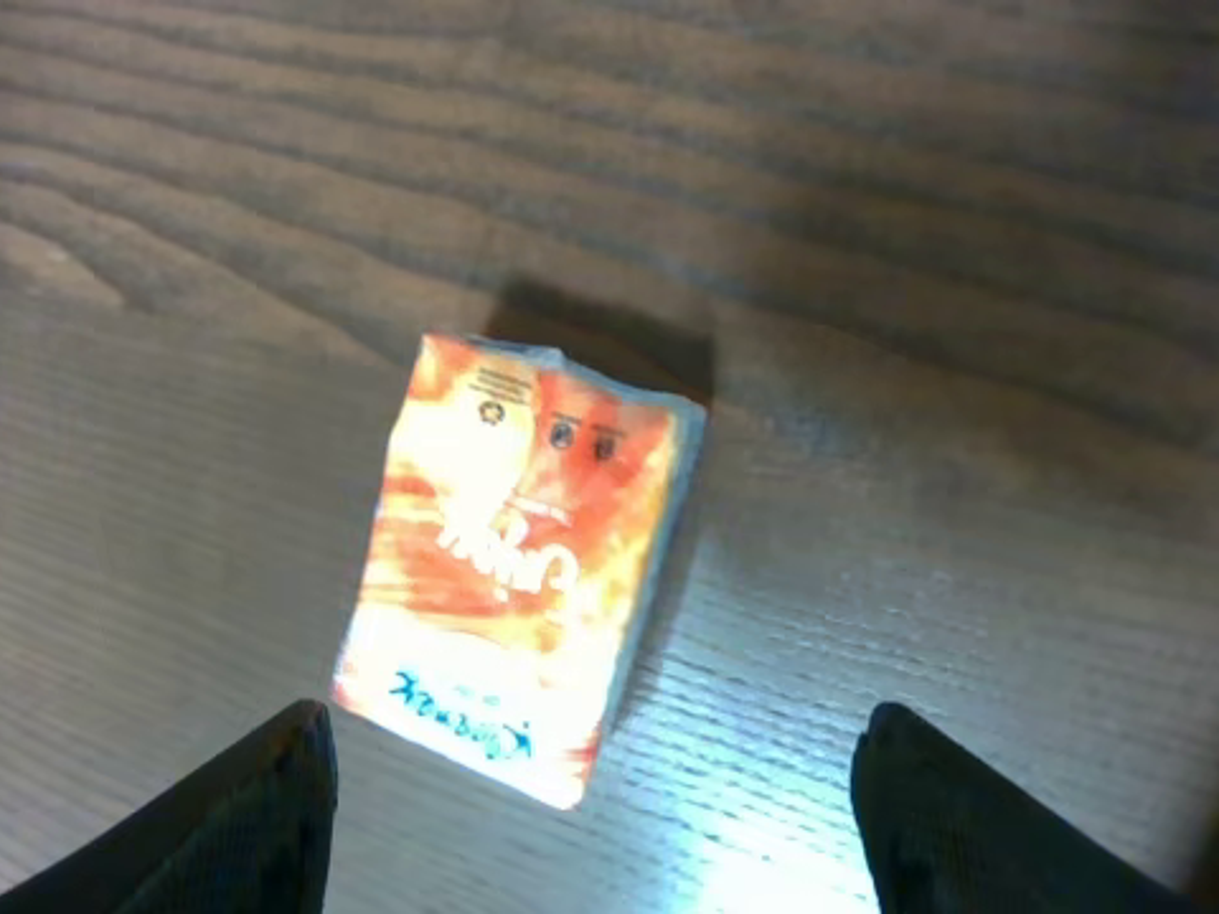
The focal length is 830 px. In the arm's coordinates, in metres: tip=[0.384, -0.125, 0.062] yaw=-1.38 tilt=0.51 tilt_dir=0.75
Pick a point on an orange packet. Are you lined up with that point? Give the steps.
Orange packet: at (539, 460)
Where the gripper would land: (684, 619)
Offset right in the picture ≈ -0.019 m
Offset up in the picture ≈ 0.031 m
Picture right, in the arm's axes = (cos(yaw), sin(yaw)) = (cos(-1.38), sin(-1.38)) = (0.190, -0.982)
Picture up, in the arm's axes = (-sin(yaw), cos(yaw)) = (0.982, 0.190)
Move = offset right × picture right + offset up × picture up = -0.019 × (0.190, -0.982) + 0.031 × (0.982, 0.190) = (0.027, 0.025) m
Target = tip + move = (0.384, -0.125) + (0.027, 0.025) = (0.411, -0.100) m
Distance to move = √(0.027² + 0.025²) = 0.037 m
Lined up (within 0.02 m)? 0.037 ≥ 0.02, so no
